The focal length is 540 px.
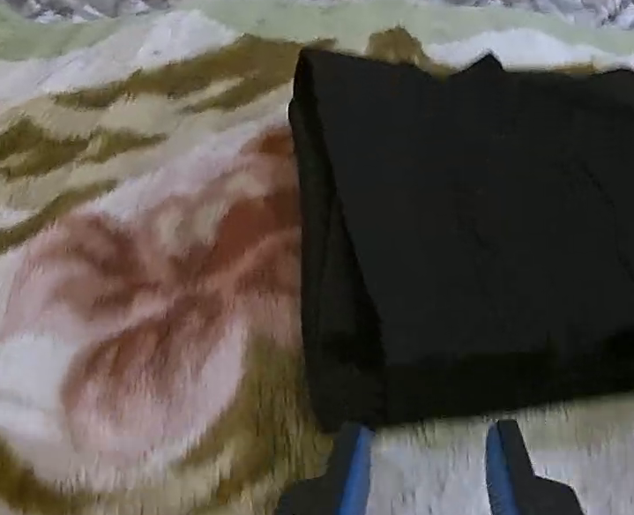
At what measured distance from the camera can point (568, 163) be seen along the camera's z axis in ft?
0.71

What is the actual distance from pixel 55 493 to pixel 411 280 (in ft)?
0.47

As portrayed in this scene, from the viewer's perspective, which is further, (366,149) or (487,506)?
(366,149)

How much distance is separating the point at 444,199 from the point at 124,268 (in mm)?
143

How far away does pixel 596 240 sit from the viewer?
180mm

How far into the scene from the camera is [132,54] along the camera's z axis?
0.30 metres

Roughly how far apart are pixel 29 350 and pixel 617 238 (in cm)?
23.3

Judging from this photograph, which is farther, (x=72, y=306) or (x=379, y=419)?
(x=72, y=306)

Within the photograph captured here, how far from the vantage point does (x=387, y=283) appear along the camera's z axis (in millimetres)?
163

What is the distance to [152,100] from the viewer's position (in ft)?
0.97

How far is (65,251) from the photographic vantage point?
228 mm

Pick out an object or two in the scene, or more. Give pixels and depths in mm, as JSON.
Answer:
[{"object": "floral fleece blanket", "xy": [80, 308], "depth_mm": 217}, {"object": "pants", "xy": [520, 234], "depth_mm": 182}]

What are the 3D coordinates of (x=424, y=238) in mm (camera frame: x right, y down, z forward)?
(36, -6, 179)

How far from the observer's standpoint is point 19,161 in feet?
0.81

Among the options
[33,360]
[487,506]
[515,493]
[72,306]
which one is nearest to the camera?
[515,493]

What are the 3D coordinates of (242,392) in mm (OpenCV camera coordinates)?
(-26, 46, 181)

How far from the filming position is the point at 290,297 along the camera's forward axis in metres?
0.20

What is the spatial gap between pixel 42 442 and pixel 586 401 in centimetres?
19.4
